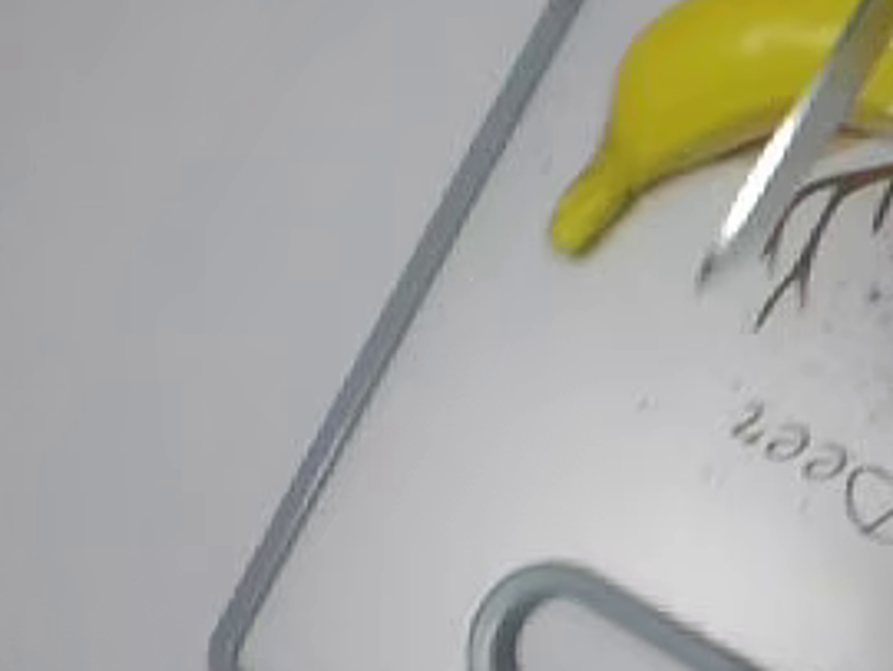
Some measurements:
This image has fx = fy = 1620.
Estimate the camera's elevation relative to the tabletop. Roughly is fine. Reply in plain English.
It's 36 centimeters up.

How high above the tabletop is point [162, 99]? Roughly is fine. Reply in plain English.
It's 0 centimeters up.

